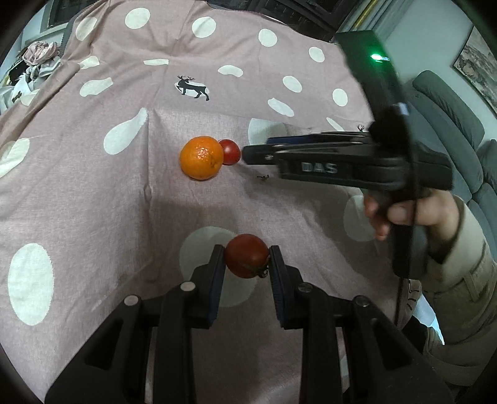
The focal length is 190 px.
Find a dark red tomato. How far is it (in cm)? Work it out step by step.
Location: (230, 148)
Endpoints: (228, 139), (233, 164)
Size in pixels = sqrt((233 - 228)^2 + (164 - 139)^2) = 25 px
Actual size: about 2.8 cm
Distance from the camera = focal length * actual size / size in pixels = 190 * 2.8 / 25 = 21.3 cm
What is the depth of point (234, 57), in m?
0.42
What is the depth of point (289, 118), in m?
0.36
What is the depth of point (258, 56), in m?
0.44
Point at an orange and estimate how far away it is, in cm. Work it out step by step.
Location: (201, 157)
Endpoints: (189, 176), (213, 138)
Size in pixels = sqrt((213 - 189)^2 + (176 - 138)^2) = 45 px
Actual size: about 4.2 cm
Distance from the camera = focal length * actual size / size in pixels = 190 * 4.2 / 45 = 17.7 cm
